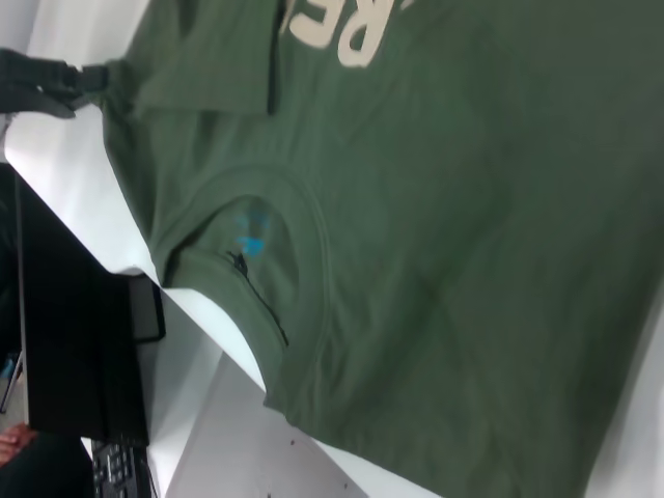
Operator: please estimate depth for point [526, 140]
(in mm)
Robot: 241 mm.
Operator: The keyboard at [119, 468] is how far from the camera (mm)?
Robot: 857 mm.
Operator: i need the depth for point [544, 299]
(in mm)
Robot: 229 mm.
